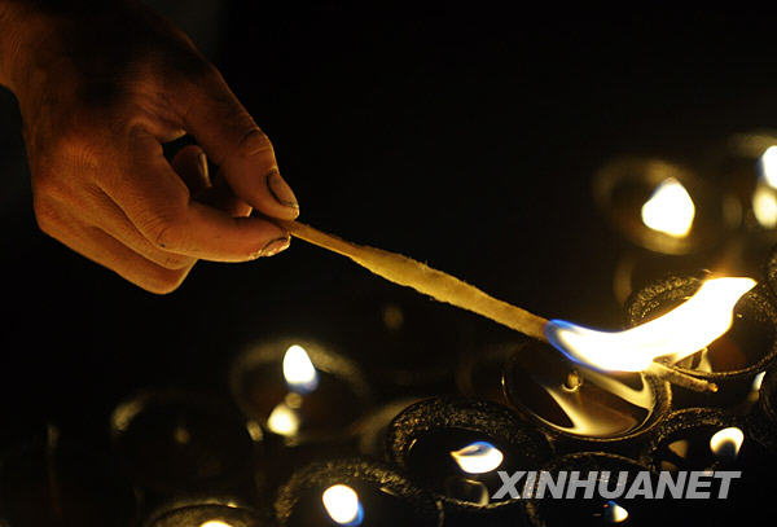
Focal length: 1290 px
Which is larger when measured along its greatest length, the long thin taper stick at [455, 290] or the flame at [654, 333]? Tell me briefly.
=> The long thin taper stick is bigger.
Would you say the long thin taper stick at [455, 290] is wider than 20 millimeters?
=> Nope
